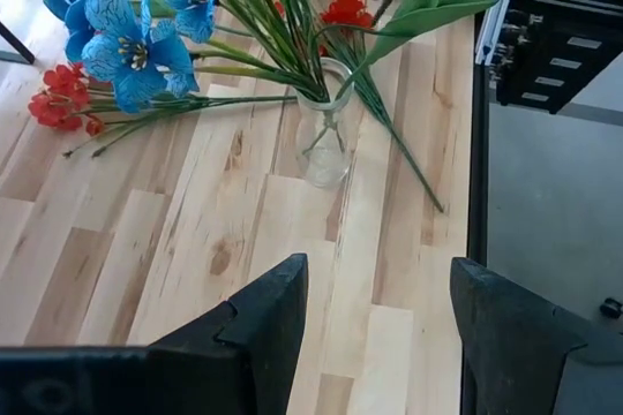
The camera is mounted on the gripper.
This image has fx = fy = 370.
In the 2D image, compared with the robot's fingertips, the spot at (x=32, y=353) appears lower.
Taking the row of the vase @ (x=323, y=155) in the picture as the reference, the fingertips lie below it.
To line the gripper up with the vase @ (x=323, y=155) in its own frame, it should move 41 mm to the left and 28 mm down.
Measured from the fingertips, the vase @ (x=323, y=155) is 317 mm away.
